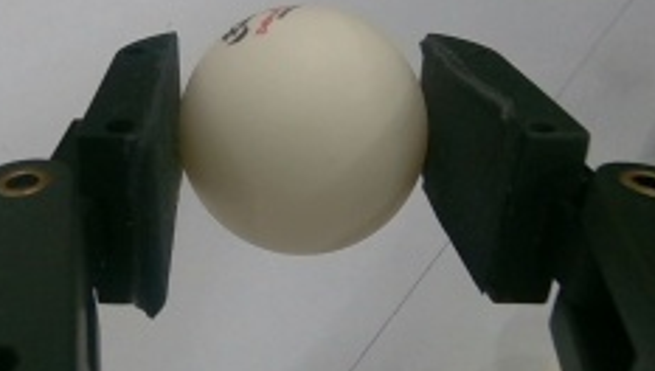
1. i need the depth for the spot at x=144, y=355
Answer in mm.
about 209mm
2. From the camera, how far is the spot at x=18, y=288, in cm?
about 5.8cm
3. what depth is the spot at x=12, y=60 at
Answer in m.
about 0.268m
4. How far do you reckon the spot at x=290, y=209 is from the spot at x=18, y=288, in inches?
about 1.9in
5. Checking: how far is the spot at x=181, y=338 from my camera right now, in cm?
about 21.5cm
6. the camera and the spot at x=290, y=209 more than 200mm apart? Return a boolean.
false
